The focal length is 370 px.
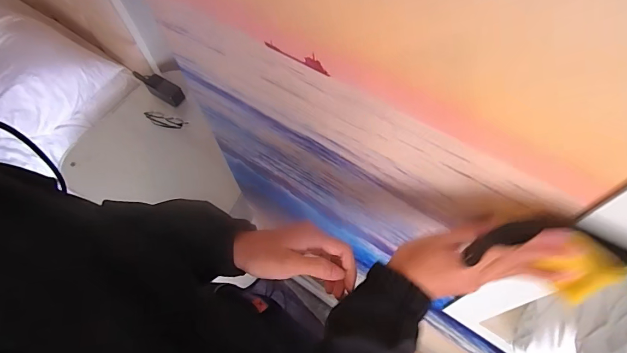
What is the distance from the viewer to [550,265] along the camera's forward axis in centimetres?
33.0

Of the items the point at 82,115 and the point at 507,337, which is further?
the point at 82,115

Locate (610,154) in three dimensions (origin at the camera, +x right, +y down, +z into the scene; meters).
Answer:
(0.197, -0.015, 0.246)

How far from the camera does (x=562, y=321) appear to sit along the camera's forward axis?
1.650ft

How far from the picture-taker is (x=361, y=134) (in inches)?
15.73

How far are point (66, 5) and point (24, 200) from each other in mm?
1299

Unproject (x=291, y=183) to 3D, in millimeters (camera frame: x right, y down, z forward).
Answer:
(-38, 12, 649)

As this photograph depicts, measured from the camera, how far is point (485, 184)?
0.341 metres

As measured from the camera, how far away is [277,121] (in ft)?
1.636

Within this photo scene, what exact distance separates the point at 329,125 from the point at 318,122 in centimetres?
1.7

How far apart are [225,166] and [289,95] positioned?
1024 mm

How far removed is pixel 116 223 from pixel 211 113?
298 millimetres

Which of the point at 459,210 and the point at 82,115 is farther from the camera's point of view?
the point at 82,115

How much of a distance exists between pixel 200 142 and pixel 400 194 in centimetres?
106.7

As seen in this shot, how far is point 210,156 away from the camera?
54.81 inches

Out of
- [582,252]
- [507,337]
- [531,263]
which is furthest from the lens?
[507,337]

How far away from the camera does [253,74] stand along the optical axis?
1.436ft

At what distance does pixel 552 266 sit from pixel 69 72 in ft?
4.548

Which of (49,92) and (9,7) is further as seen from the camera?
(9,7)

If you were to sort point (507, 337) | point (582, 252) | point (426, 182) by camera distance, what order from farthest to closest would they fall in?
point (507, 337) > point (426, 182) > point (582, 252)

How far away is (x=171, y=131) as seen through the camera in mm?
1348

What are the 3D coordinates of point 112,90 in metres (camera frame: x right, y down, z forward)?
(-0.691, -0.295, 1.275)

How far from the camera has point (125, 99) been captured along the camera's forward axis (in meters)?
1.286
